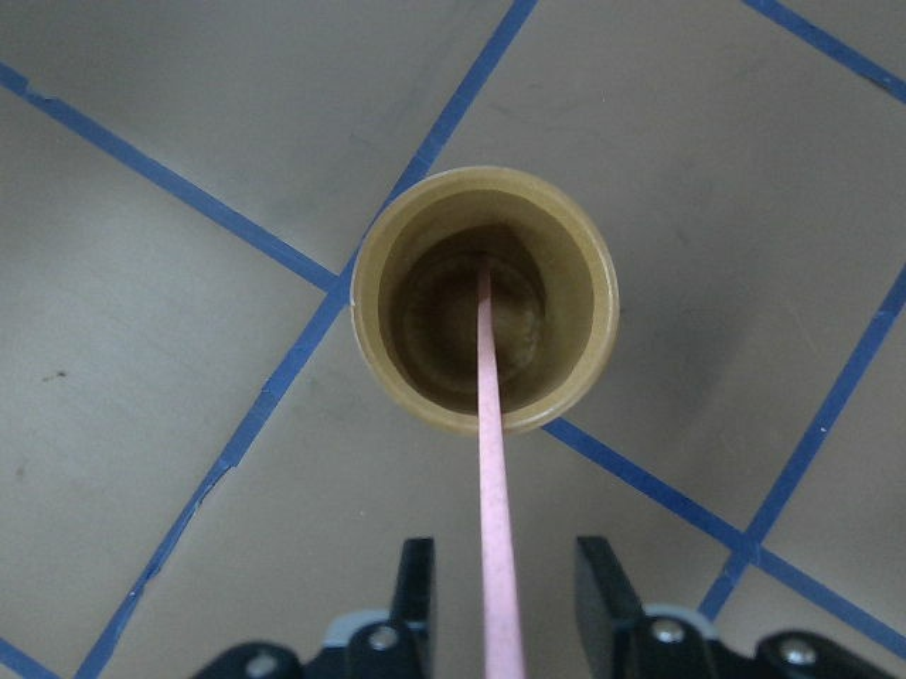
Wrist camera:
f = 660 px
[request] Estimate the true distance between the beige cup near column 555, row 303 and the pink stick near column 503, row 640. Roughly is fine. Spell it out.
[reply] seventeen centimetres
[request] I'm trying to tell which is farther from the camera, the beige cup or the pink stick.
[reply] the beige cup
